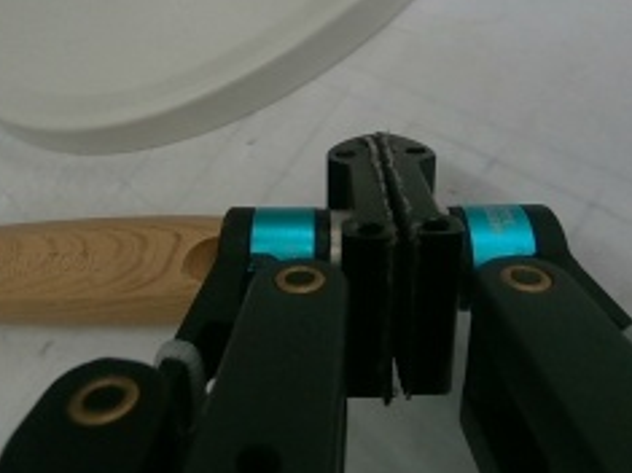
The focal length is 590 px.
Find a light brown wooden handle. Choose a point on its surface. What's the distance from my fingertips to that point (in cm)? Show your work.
Where the fingertips would meet: pixel (360, 197), depth ≈ 11.2 cm
Light brown wooden handle: pixel (111, 270), depth ≈ 10.8 cm
Forward = object depth - fingertip depth = 10.8 - 11.2 = -0.4 cm
Right of the fingertips ≈ -4.6 cm
Down from the fingertips ≈ 1.3 cm
Straight-line distance = √(forward² + right² + down²) = √((-0.4)² + (-4.6)² + 1.3²) = 4.8 cm
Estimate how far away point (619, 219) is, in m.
0.099
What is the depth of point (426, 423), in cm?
9.5
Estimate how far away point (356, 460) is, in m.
0.097
